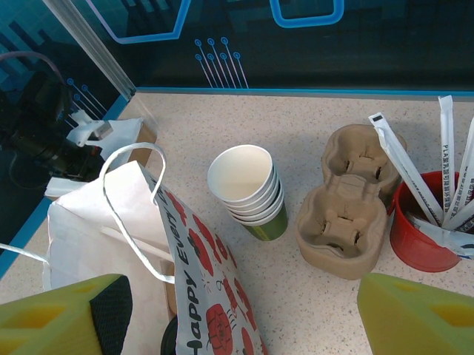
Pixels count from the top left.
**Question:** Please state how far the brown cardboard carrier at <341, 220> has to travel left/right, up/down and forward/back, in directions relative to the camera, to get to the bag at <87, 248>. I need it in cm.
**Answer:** 32.2 cm left / 2.4 cm down / 7.0 cm back

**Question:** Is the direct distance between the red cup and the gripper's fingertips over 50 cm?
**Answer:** no

